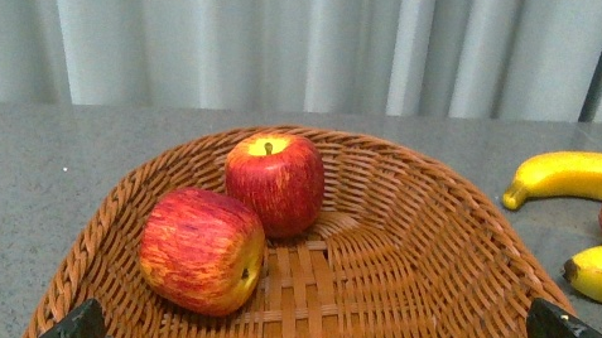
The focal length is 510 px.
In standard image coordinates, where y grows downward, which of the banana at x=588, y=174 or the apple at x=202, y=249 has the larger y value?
the apple

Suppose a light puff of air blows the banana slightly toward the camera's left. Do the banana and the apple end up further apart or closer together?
closer together

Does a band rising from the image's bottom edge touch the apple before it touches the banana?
yes

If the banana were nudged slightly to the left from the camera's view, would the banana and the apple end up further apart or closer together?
closer together

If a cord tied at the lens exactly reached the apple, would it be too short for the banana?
yes

